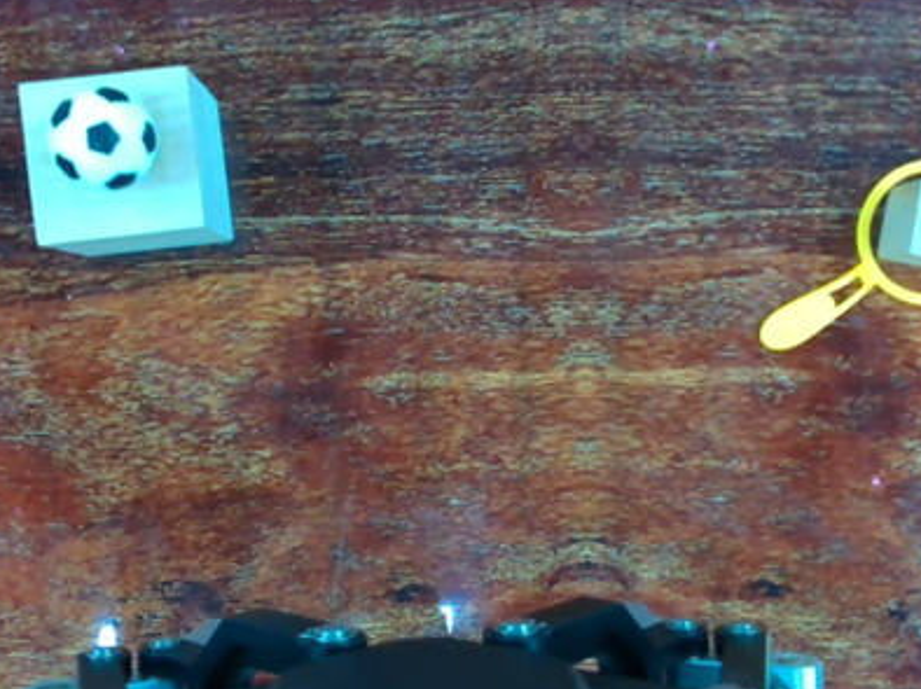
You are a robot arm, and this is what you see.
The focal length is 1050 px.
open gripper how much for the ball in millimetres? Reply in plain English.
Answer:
The real width of the ball is roughly 33 mm.
